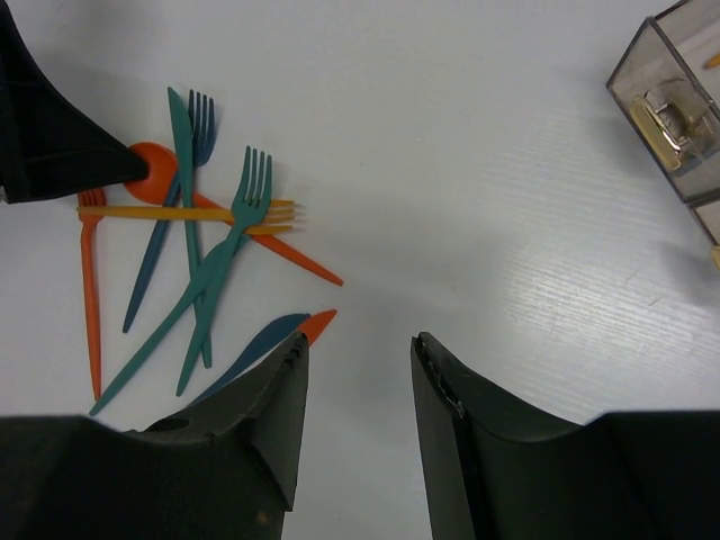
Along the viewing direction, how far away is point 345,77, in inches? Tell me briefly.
Point 345,77 sits 10.9 inches from the camera.
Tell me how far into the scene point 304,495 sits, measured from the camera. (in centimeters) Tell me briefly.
Point 304,495 sits 28.3 centimeters from the camera.
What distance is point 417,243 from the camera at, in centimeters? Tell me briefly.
The distance from the camera to point 417,243 is 26.5 centimeters.
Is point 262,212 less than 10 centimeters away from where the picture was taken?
No
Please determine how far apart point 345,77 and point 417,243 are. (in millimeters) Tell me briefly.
Point 417,243 lies at a distance from point 345,77 of about 115 millimeters.
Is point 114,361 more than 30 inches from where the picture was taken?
No
